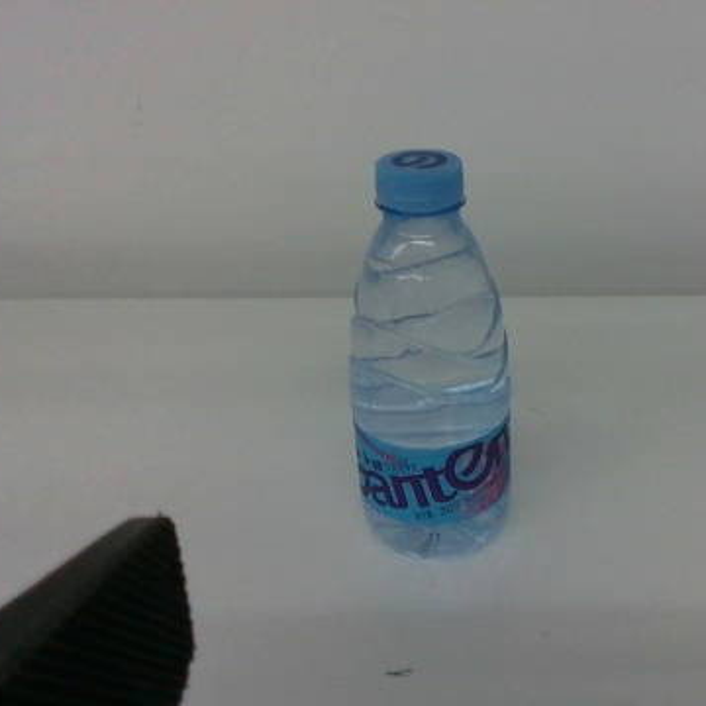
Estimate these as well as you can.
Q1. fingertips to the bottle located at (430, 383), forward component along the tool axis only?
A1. Approximately 19.4 cm.

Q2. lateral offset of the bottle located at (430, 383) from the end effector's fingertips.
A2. Something like 2.1 cm left.

